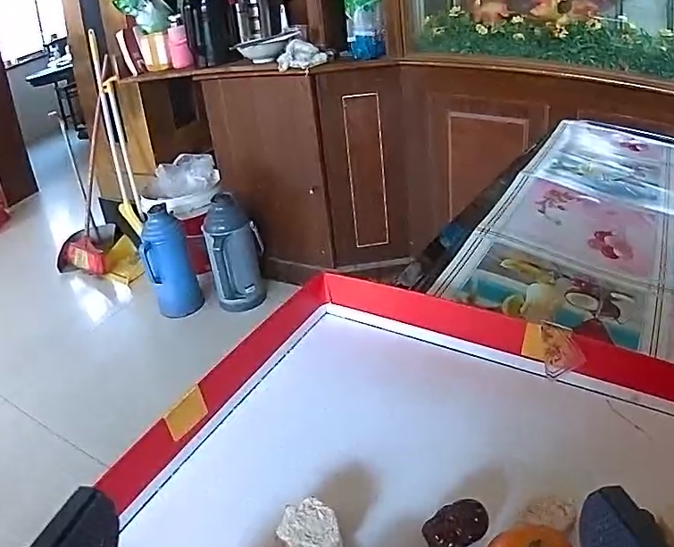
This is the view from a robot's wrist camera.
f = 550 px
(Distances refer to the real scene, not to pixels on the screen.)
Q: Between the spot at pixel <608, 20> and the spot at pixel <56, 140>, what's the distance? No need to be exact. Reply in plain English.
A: The spot at pixel <56, 140> lies at a distance from the spot at pixel <608, 20> of about 3.96 m.
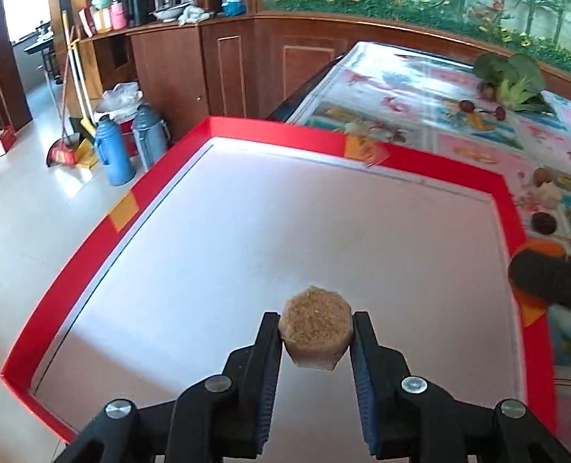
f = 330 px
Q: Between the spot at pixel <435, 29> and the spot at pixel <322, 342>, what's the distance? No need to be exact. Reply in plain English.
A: The spot at pixel <322, 342> lies at a distance from the spot at pixel <435, 29> of about 1.42 m.
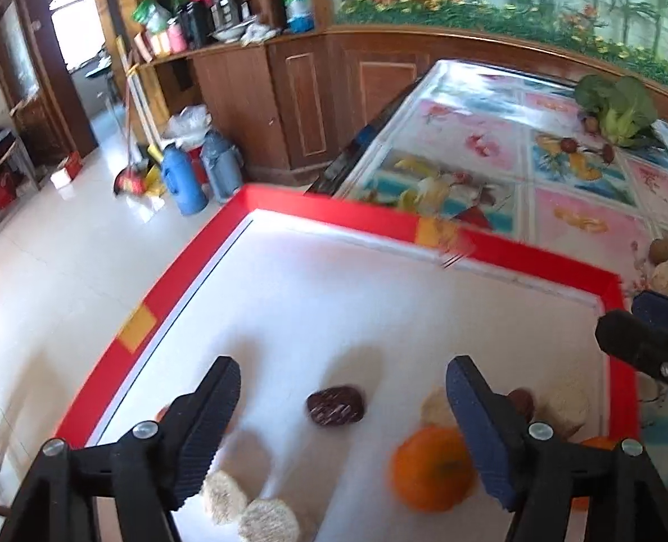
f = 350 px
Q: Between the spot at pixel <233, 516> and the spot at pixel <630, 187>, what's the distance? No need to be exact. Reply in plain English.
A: The spot at pixel <630, 187> lies at a distance from the spot at pixel <233, 516> of about 0.44 m.
